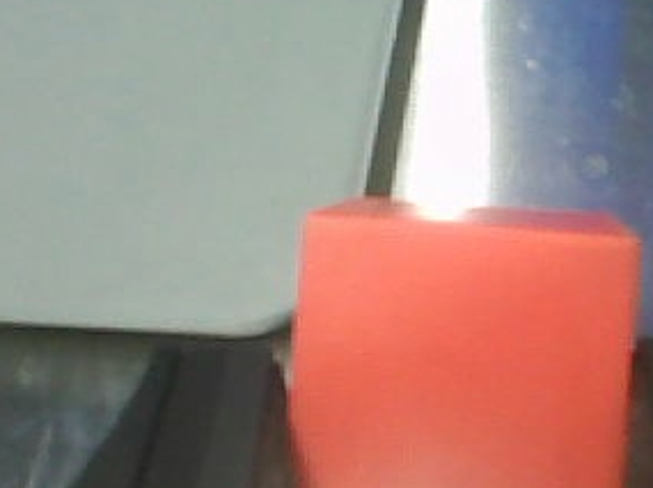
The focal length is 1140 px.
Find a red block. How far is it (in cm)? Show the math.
Pixel: (461, 363)
Edges: (293, 378), (627, 400)
Apparent size = √((627 − 293)² + (400 − 378)²) = 335 px
Physical size ≈ 3.1 cm
Depth = focal length × physical size / apparent size = 1140 × 3.1 / 335 = 10.5 cm
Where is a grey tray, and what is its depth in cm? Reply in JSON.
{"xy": [58, 1], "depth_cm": 38.4}
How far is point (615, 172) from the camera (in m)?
0.334
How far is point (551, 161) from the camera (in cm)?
33.9
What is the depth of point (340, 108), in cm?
34.9
